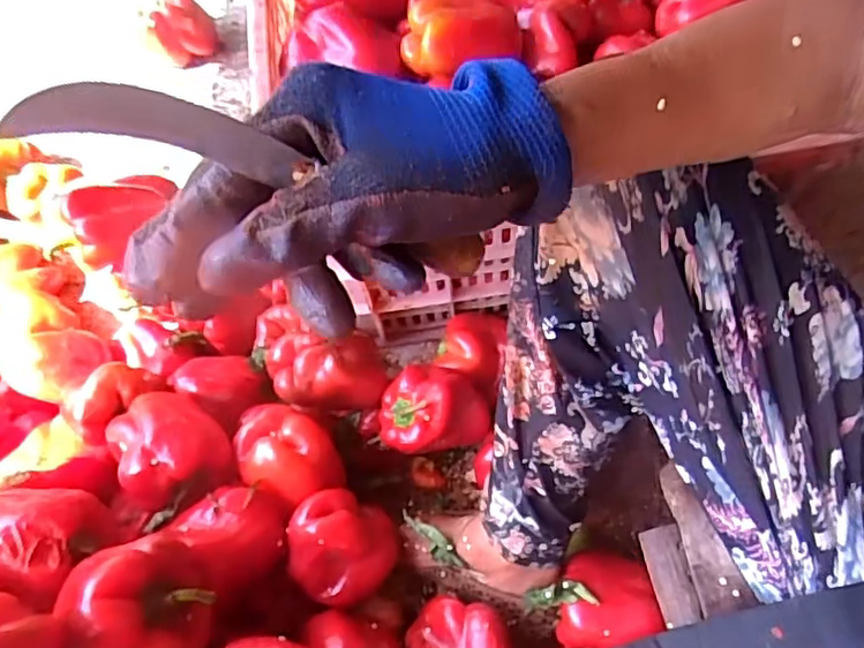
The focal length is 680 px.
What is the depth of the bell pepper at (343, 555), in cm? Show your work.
Edges: (341, 488), (341, 607)
True size ≈ 10.2 cm
Size in the image = 607 - 488 = 119 px
Distance = focal length * true size / size in the image = 680 * 10.2 / 119 = 58.3 cm
